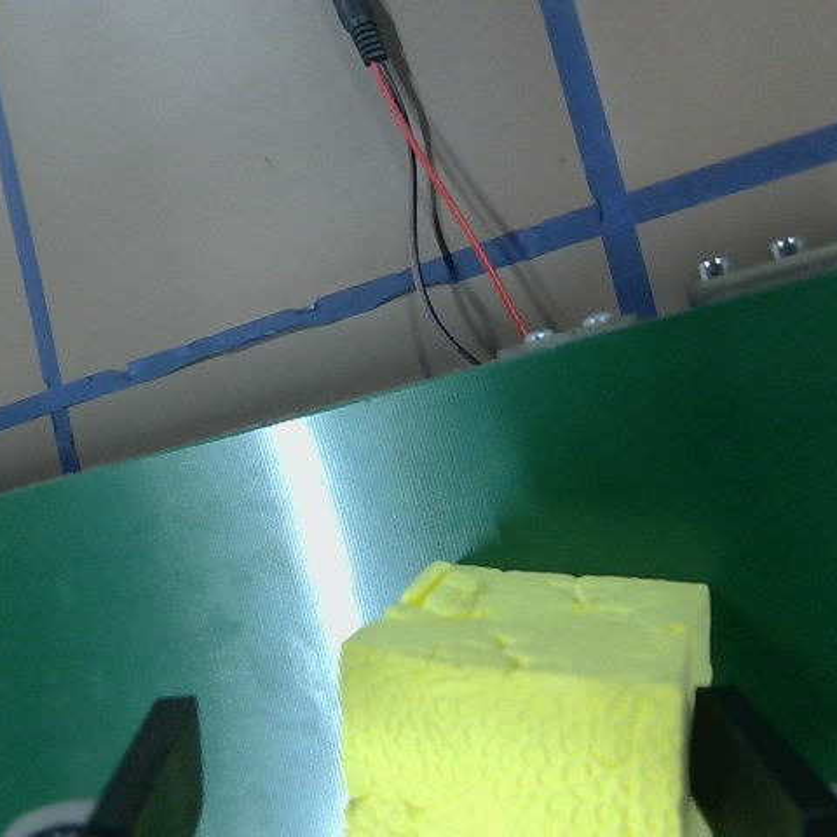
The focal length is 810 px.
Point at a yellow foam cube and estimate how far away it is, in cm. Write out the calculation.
Position in the image: (518, 701)
Opposite edges: (344, 700), (691, 700)
Size in the image = 691 - 344 = 347 px
True size: about 5.9 cm
Distance = focal length * true size / size in the image = 810 * 5.9 / 347 = 13.8 cm
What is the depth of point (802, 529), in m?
0.17
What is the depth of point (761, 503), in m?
0.17
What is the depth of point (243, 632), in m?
0.22
